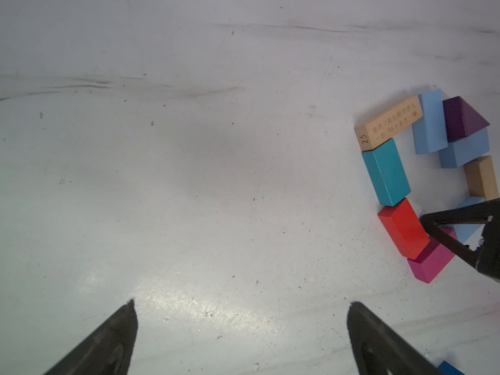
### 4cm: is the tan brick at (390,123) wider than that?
no

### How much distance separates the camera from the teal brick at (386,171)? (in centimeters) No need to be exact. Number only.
21

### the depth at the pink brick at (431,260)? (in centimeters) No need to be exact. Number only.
24

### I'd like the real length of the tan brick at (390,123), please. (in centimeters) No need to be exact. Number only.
8

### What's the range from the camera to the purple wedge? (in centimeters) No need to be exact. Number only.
22

